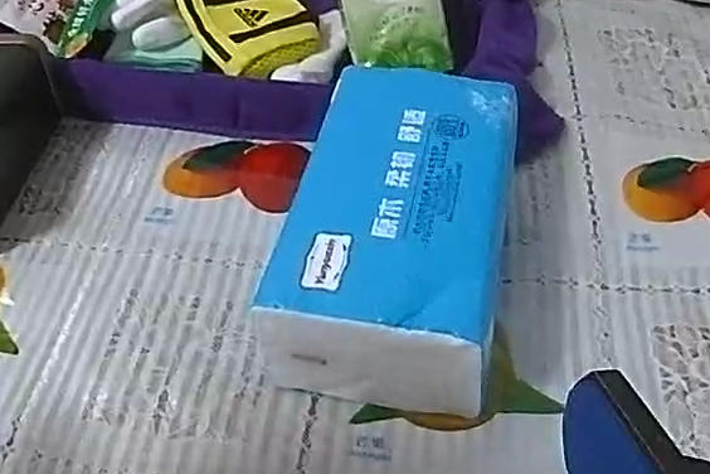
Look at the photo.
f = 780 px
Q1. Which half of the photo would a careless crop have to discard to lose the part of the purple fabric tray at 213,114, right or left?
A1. left

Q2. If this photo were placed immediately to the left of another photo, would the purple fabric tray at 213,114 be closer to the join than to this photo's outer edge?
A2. no

